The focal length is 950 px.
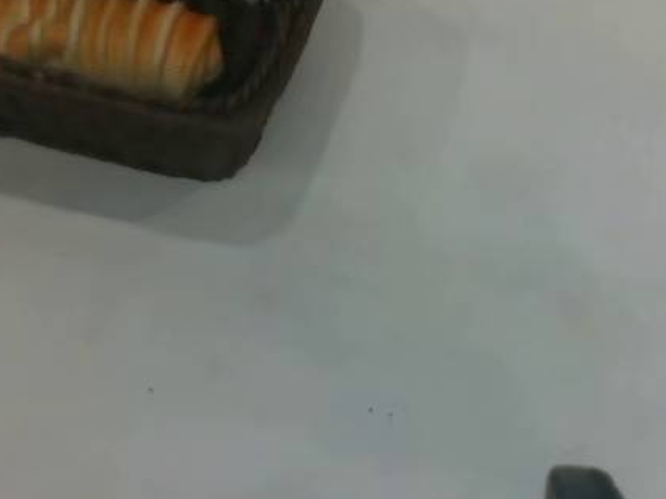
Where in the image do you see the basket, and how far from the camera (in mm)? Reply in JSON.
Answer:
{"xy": [113, 126], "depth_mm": 485}

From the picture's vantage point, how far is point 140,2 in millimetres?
540

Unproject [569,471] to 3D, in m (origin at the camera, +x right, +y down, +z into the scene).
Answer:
(0.107, 0.101, 0.427)

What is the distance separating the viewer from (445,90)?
57.4cm

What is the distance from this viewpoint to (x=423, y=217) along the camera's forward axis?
20.62 inches

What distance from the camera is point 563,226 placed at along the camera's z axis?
518 millimetres

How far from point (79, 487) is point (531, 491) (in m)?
0.209

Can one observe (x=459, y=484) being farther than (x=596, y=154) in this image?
No

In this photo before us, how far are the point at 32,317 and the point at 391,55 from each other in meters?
0.262

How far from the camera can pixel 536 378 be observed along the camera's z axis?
469 millimetres

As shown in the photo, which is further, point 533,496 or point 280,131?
point 280,131

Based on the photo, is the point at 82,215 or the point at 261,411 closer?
the point at 261,411

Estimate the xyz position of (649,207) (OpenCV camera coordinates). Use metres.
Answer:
(0.175, -0.023, 0.525)

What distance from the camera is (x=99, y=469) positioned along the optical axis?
44.7 centimetres

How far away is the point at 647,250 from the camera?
1.670 ft

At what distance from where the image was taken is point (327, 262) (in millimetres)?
508

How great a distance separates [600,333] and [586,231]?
2.49 inches
